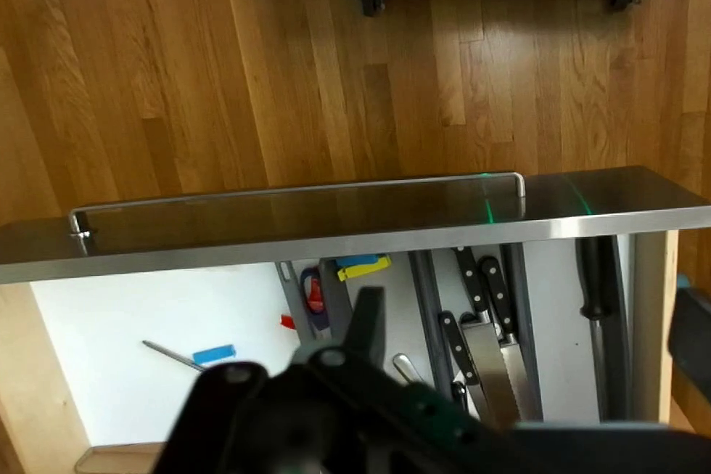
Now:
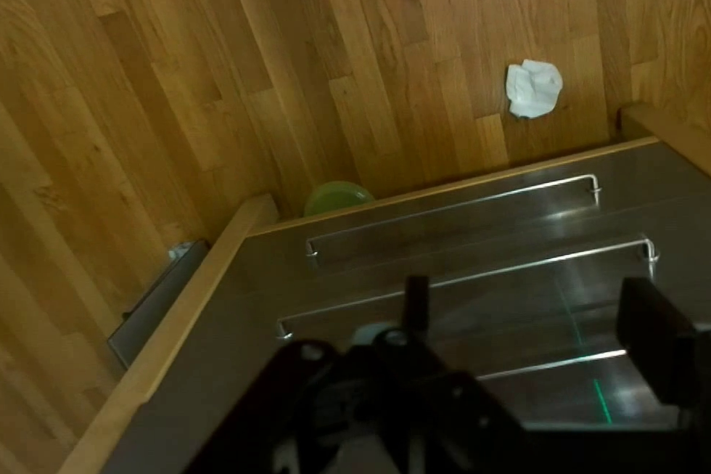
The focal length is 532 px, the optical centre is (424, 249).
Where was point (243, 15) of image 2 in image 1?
[255, 134]
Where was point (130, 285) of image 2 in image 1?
hidden
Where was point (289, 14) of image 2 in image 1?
[292, 138]
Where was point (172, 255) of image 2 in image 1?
hidden
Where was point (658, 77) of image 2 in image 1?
hidden
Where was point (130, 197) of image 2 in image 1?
hidden
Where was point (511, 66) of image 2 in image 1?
hidden
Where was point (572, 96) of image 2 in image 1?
hidden
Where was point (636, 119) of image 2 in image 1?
hidden
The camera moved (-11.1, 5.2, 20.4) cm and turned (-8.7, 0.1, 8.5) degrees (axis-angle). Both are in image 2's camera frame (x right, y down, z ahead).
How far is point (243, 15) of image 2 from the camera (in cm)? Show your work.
Same point in image 1: (255, 134)
Lens distortion: small
Without the rotation = (255, 134) rotated by (8.7, -0.1, -8.5) degrees = (225, 74)
Shift in y = 74 - 15 = 59 px
Pixels from centre = 74 - 249 = -175 px
Depth = (focal length * move down - pixels from centre * move ahead) / shift = (532 * 5.2 - (-175) * 20.4) / 59 = (2766.4 - (-3570)) / 59 = 6336.4 / 59 = 107.4 cm
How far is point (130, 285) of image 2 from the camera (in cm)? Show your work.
Same point in image 1: hidden, so can't triangulate
Estimated depth: about 136.2 cm
